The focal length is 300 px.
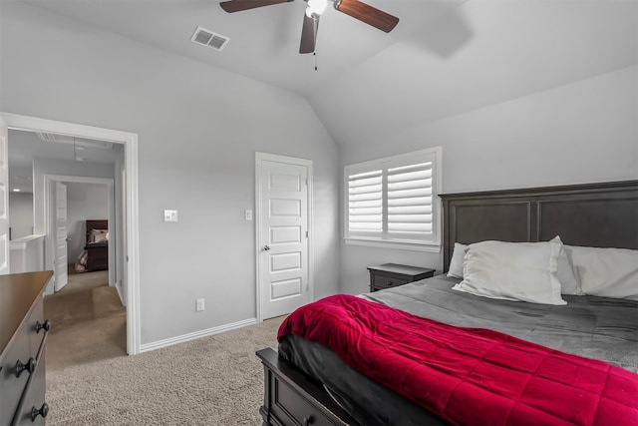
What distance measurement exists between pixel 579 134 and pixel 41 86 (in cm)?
428

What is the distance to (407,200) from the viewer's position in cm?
361

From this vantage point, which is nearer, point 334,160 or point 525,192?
point 525,192

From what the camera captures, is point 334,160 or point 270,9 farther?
point 334,160

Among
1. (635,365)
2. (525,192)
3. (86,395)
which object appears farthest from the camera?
(525,192)

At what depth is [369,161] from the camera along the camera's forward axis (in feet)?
13.2

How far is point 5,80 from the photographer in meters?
2.28

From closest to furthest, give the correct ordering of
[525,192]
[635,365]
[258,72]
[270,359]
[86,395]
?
[635,365] < [270,359] < [86,395] < [525,192] < [258,72]

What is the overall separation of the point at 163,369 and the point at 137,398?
1.28 ft

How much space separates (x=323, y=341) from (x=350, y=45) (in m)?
2.62

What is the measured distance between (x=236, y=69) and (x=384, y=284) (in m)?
2.86

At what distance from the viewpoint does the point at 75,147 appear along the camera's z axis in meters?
4.55

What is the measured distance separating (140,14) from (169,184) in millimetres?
1434

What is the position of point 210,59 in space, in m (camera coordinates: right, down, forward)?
(-1.11, -1.58, 3.11)

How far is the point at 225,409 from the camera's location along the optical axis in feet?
6.61

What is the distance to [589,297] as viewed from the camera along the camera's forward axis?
6.41 ft

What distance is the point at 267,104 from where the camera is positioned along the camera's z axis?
370 cm

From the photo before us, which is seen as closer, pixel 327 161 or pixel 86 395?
pixel 86 395

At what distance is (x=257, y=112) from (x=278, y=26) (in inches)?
46.7

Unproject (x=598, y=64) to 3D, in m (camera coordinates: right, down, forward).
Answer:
(2.07, -1.10, 2.24)

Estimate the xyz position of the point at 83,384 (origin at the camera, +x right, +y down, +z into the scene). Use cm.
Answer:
(-180, 131, 231)

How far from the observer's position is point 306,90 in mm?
3854

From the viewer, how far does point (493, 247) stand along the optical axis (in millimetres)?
2217
